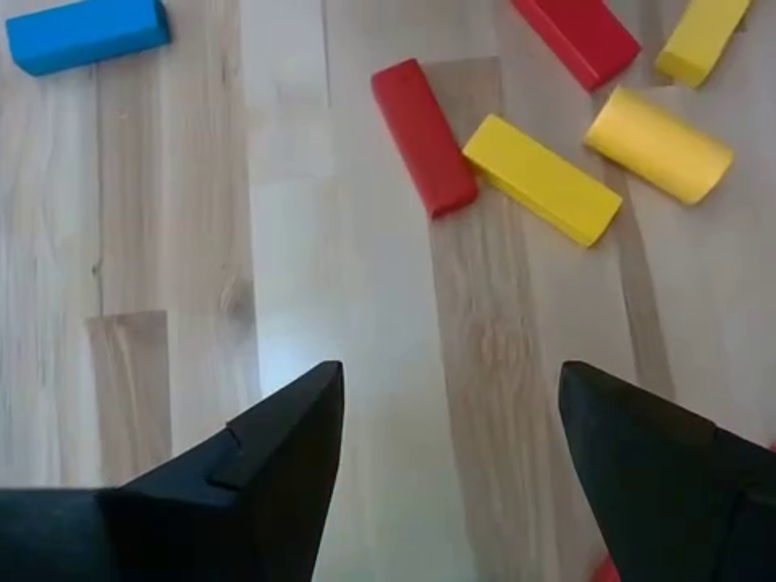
If the robot finishes with the blue block @ (x=65, y=37) and moves on to the red block @ (x=438, y=168), is its sideways motion in the image to the left or right?
Answer: right
Scanning the photo from right to left, which object comes up first: the yellow block @ (x=532, y=175) or the blue block @ (x=65, y=37)?
Answer: the yellow block
Suppose you tipped the photo onto its side so its top edge faced right. Which of the blue block @ (x=65, y=37) or the red block @ (x=438, y=168) would sit nearer the left edge?
Answer: the red block
Viewing this photo on a small screen that starts at the top and scrolls down, which of the blue block @ (x=65, y=37) or the red block @ (x=438, y=168) comes into view last?
Answer: the red block
